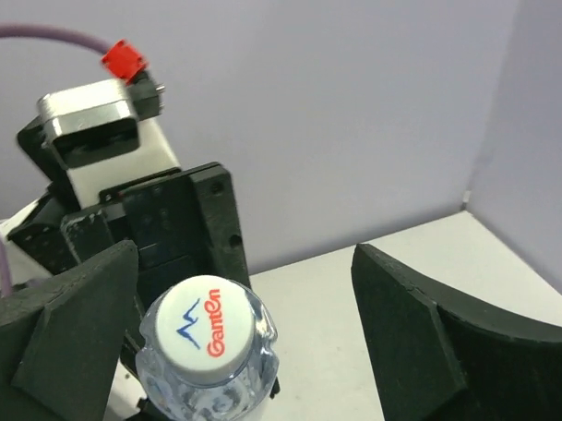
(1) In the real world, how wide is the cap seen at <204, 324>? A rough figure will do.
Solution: To grasp the cap seen at <204, 324>, the gripper must open about 31 millimeters.
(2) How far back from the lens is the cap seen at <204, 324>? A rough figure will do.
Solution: Seen from the camera, the cap seen at <204, 324> lies at a depth of 125 millimeters.
